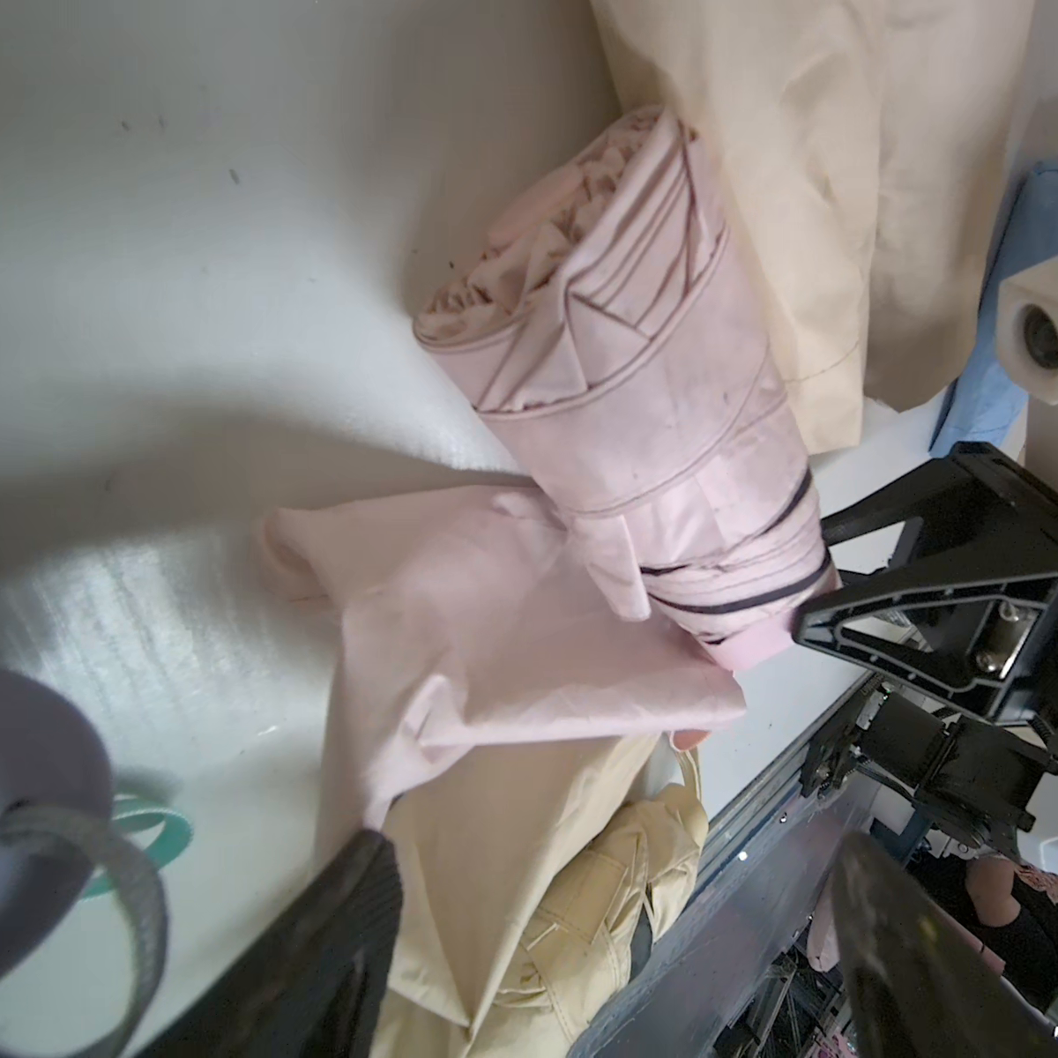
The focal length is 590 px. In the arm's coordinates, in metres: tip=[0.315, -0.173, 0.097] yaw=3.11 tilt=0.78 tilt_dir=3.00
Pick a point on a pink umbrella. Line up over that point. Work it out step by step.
Pink umbrella: at (651, 394)
Where the gripper would land: (489, 728)
Error right in the image ~ 0.040 m
Error up in the image ~ 0.055 m
Image right, in the arm's axes = (cos(yaw), sin(yaw)) = (cos(3.11), sin(3.11)) = (-1.000, 0.032)
Image up, in the arm's axes = (-sin(yaw), cos(yaw)) = (-0.032, -1.000)
Move = error right * image right + error up * image up = 0.040 * (-1.000, 0.032) + 0.055 * (-0.032, -1.000) = (-0.042, -0.054) m
Target = tip + move = (0.315, -0.173) + (-0.042, -0.054) = (0.273, -0.227) m
Distance to move = sqrt((-0.042)**2 + (-0.054)**2) = 0.068 m
Already lined up (within 0.02 m)? 0.068 >= 0.02, so no
